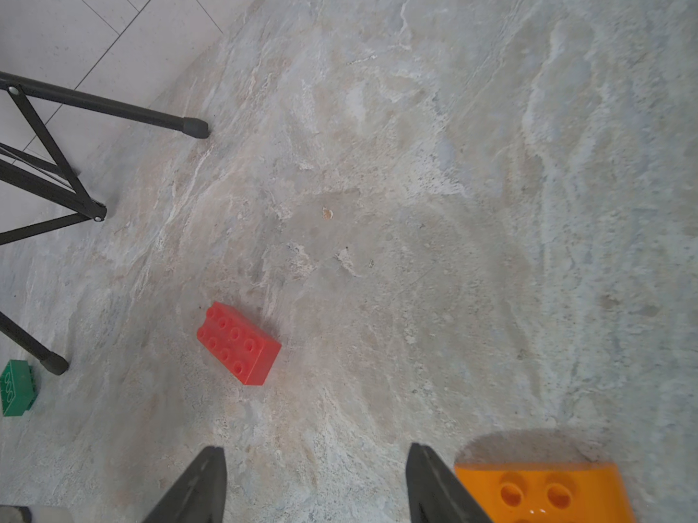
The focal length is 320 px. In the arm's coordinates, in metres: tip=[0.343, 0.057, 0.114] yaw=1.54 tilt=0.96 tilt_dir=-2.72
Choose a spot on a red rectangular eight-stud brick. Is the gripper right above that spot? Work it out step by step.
Red rectangular eight-stud brick: at (240, 344)
Where the gripper would land: (413, 436)
Gap right in the picture ≈ -0.112 m
Gap up in the picture ≈ 0.051 m
Picture right, in the arm's axes = (cos(yaw), sin(yaw)) = (cos(1.54), sin(1.54)) = (0.031, 1.000)
Picture up, in the arm's axes = (-sin(yaw), cos(yaw)) = (-1.000, 0.031)
Move = gap right * picture right + gap up * picture up = -0.112 * (0.031, 1.000) + 0.051 * (-1.000, 0.031) = (-0.054, -0.110) m
Goal = tip + move = (0.343, 0.057) + (-0.054, -0.110) = (0.289, -0.053) m
Distance to move = sqrt((-0.054)^2 + (-0.110)^2) = 0.123 m
Lined up (within 0.02 m)? 0.123 >= 0.02, so no
